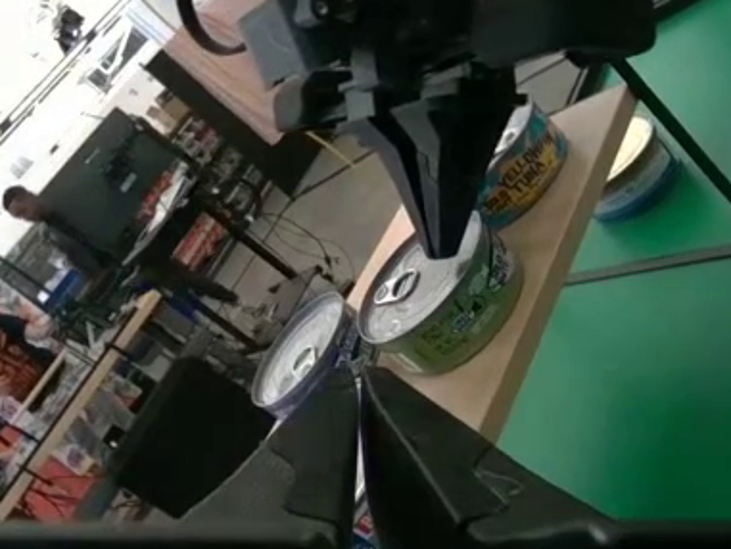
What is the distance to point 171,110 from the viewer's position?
14.583 ft

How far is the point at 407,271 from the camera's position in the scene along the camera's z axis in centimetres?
34.1

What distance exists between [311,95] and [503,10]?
0.392 ft

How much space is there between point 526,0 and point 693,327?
27.7 cm

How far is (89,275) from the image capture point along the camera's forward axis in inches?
118.10

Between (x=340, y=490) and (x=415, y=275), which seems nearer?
(x=340, y=490)

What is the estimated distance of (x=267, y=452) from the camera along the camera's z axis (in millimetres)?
71

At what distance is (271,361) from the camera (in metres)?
0.42

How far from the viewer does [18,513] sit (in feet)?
7.98

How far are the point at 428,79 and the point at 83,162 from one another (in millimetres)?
3109

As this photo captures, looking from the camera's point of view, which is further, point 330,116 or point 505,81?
point 330,116

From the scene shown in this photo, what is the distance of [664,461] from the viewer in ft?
1.20

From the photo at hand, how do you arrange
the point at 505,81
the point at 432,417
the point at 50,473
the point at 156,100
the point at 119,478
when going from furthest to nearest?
the point at 156,100 → the point at 50,473 → the point at 119,478 → the point at 505,81 → the point at 432,417

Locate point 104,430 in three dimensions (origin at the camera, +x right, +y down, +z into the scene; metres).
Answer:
(-1.301, 0.779, 2.955)

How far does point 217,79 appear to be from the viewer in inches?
179.40

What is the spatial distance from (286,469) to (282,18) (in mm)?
206

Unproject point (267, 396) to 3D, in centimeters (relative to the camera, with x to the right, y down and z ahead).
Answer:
(-6.1, 7.5, 37.6)

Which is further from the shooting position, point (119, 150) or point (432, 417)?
point (119, 150)

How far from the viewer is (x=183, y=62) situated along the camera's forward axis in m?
4.44

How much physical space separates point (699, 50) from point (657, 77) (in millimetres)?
40

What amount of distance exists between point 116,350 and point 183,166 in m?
1.07

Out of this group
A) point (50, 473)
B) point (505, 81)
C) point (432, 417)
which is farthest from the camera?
point (50, 473)

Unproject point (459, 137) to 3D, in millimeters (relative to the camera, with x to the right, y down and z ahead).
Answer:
(41, -61, 282)
